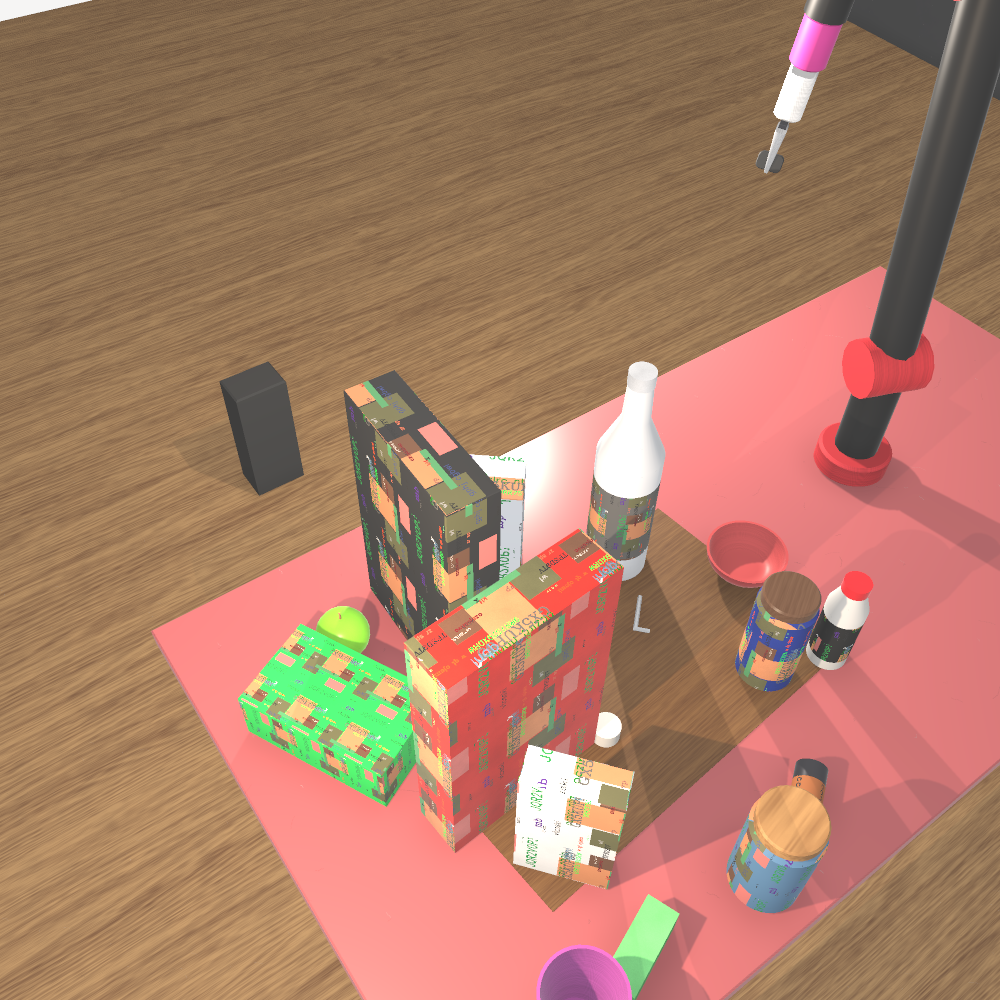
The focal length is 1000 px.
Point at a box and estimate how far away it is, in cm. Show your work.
Position in the image: (335, 713)
Opposite edges: (309, 763), (367, 657)
Span in pixels = √((367 − 309)² + (763 − 657)²) = 121 px
True span ≈ 12.2 cm
Depth = focal length × true span / span in pixels = 1000 × 12.2 / 121 = 100.8 cm
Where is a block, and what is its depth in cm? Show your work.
Position in the image: (645, 941)
Opposite edges: (624, 938), (658, 956)
Span in pixels = √((658 − 624)² + (956 − 938)²) = 38 px
True span ≈ 3.3 cm
Depth = focal length × true span / span in pixels = 1000 × 3.3 / 38 = 86.8 cm
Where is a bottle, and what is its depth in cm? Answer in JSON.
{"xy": [840, 621], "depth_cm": 106.7}
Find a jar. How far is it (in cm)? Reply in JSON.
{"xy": [778, 848], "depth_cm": 85.6}
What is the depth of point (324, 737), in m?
0.992
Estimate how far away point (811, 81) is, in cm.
129.1
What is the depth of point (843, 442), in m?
1.307
